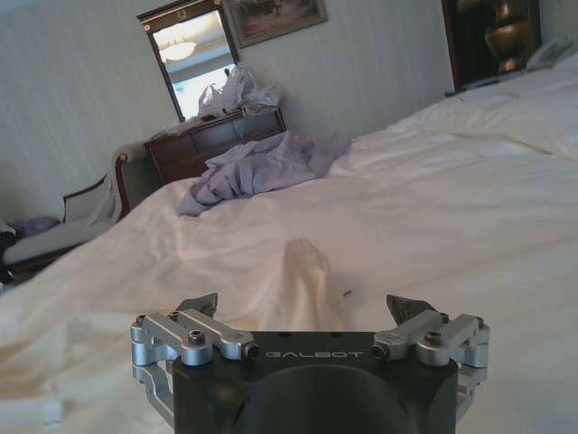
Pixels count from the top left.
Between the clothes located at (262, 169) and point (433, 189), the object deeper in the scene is the clothes located at (262, 169).
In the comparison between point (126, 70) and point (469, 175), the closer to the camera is point (469, 175).
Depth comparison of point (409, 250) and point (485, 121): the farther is point (485, 121).
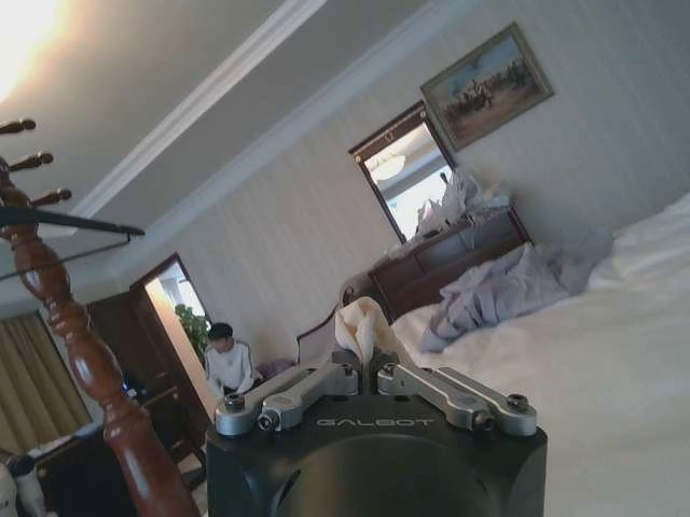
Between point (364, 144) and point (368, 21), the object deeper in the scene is point (364, 144).
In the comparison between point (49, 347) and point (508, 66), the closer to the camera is point (508, 66).
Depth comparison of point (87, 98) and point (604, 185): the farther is point (604, 185).
